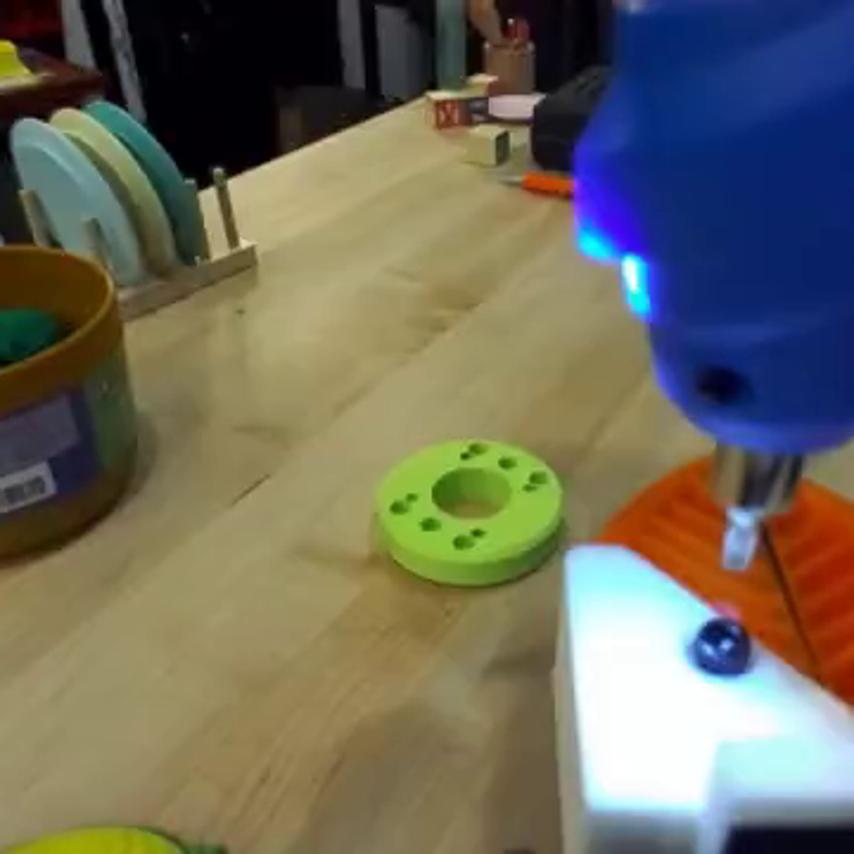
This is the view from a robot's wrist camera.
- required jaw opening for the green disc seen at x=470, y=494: 8.6 cm
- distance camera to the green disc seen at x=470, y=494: 43.0 cm
